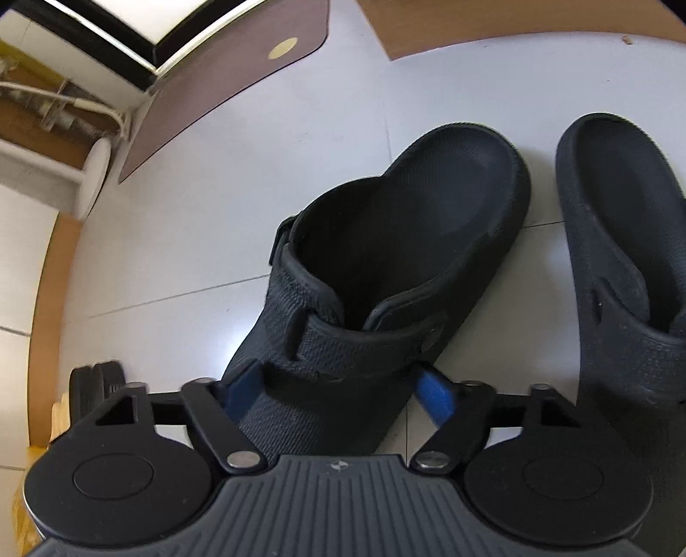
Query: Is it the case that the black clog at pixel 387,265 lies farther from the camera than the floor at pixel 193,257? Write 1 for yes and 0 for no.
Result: 0
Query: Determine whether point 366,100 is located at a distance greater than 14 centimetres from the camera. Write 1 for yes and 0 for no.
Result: 1
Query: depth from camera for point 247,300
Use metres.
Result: approximately 0.273 metres
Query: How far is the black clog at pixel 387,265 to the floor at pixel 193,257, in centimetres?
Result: approximately 26.1 centimetres
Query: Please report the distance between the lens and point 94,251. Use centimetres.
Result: approximately 56.1 centimetres
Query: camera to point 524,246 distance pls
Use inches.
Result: approximately 6.8 inches
